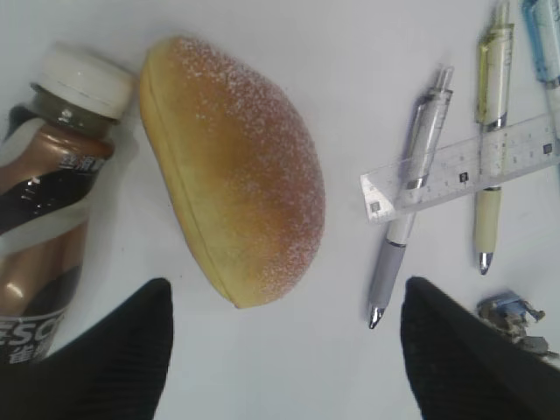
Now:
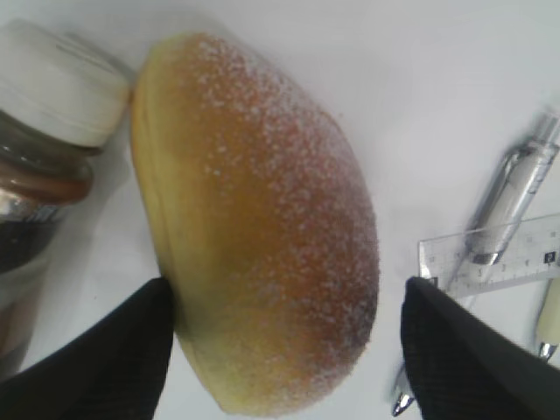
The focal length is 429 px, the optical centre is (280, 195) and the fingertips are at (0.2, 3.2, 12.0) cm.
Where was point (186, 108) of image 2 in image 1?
[177, 80]
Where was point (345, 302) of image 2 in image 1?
[299, 190]
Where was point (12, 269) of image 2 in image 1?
[68, 205]
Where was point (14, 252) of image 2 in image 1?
[68, 192]
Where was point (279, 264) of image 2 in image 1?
[252, 168]
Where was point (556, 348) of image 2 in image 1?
[492, 256]
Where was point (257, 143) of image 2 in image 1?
[226, 94]
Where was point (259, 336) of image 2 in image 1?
[247, 224]
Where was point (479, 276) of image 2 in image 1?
[411, 198]
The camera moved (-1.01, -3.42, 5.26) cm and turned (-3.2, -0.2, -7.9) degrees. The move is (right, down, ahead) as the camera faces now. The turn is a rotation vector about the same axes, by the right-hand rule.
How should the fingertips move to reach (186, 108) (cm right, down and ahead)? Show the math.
Same point in image 1: (177, 80)
Lens distortion: small
Corrected for the turn = (177, 80) rotated by (3.2, 0.2, 7.9) degrees = (195, 41)
Parallax in y = 41 - 108 = -67 px
Pixels from centre = 41 - 195 = -154 px
Depth = (focal length · move down - pixels from centre · move ahead) / parallax = (429 · (-3.42) - (-154) · 5.26) / (-67) = (-1467.18 - (-810.04)) / (-67) = -657.14 / (-67) = 9.8 cm
Right of the camera = (x - centre x) · depth / focal length = (186 - 280) · 9.8 / 429 = -2.1 cm
Down from the camera = (y - centre y) · depth / focal length = (108 - 195) · 9.8 / 429 = -2.0 cm
From the fingertips = (right, down, depth) - fingertips = (-2.1, -2.0, 9.8) - (0.2, 3.2, 12.0) = (-2.3, -5.2, -2.2) cm
Between the fingers? no
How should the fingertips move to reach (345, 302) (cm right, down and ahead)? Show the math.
Same point in image 1: (299, 190)
Lens distortion: small
Corrected for the turn = (299, 190) rotated by (3.2, 0.2, 7.9) degrees = (303, 169)
Parallax in y = 169 - 302 = -133 px
Pixels from centre = 169 - 195 = -26 px
Depth = (focal length · move down - pixels from centre · move ahead) / parallax = (429 · (-3.42) - (-26) · 5.26) / (-133) = (-1467.18 - (-136.76)) / (-133) = -1330.42 / (-133) = 10.0 cm
Right of the camera = (x - centre x) · depth / focal length = (345 - 280) · 10.0 / 429 = 1.5 cm
Down from the camera = (y - centre y) · depth / focal length = (302 - 195) · 10.0 / 429 = 2.5 cm
From the fingertips = (right, down, depth) - fingertips = (1.5, 2.5, 10.0) - (0.2, 3.2, 12.0) = (1.3, -0.7, -2.0) cm
Between the fingers? maybe
